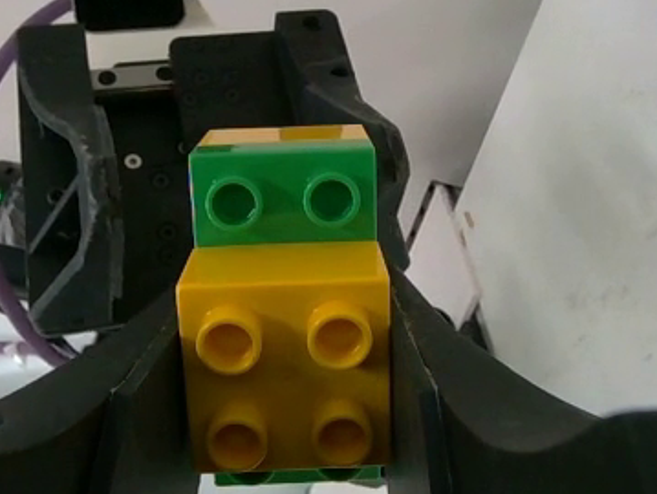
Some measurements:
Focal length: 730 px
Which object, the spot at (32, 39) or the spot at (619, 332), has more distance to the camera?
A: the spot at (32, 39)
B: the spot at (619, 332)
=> B
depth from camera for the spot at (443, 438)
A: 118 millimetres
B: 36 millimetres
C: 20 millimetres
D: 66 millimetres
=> D
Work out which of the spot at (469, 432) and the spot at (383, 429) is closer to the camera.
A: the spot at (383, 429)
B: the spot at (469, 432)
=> B
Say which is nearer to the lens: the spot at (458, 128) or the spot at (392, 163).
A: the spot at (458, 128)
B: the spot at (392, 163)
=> B
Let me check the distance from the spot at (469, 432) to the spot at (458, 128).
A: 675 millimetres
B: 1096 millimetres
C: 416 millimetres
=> A
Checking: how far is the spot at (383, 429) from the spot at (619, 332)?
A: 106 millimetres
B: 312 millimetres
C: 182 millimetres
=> B
